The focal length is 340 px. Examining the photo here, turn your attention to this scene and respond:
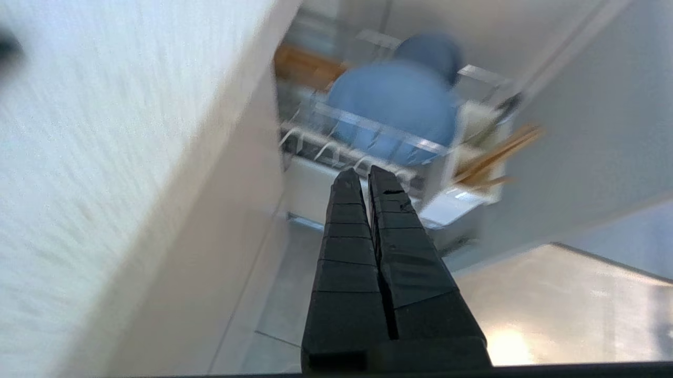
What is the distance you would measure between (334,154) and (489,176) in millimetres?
269

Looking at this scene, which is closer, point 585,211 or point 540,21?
point 585,211

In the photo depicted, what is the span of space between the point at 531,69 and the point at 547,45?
59 millimetres

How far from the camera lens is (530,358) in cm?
97.8

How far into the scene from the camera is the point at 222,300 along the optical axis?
0.42m

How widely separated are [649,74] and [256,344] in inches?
36.76

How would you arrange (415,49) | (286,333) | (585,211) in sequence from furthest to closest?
(286,333), (415,49), (585,211)

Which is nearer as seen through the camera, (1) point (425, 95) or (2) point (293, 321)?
(1) point (425, 95)

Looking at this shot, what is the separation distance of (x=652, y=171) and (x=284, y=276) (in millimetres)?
829

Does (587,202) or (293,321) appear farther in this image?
(293,321)

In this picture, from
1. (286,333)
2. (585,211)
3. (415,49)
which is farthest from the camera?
(286,333)

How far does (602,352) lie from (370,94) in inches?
43.01

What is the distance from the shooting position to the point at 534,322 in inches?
39.65

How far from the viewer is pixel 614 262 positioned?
1.08 meters

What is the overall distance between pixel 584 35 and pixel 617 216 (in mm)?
358

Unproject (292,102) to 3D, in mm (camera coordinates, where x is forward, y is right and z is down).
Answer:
(579, -75, -153)

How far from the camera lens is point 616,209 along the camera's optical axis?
333 millimetres

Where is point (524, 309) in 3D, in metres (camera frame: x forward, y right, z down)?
(1.014, 0.562, 0.350)

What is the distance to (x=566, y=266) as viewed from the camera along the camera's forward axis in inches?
42.27

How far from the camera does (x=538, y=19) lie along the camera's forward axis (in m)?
0.55

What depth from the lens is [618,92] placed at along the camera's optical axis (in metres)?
0.40

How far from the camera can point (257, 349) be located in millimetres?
901

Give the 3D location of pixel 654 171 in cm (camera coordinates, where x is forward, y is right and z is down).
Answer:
(30.6, 28.7, -1.9)
